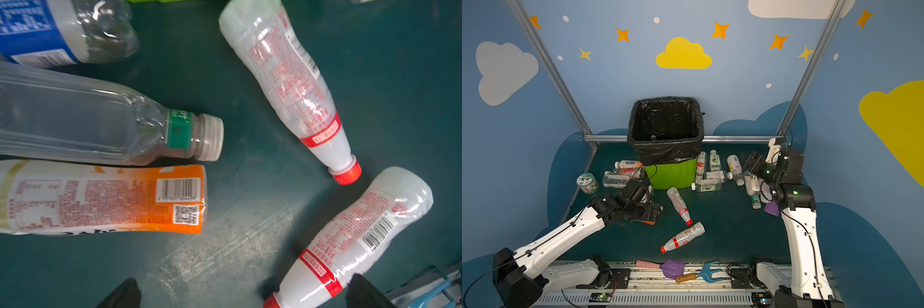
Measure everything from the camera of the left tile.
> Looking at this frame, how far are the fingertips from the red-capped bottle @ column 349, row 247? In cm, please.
About 16.9 centimetres.
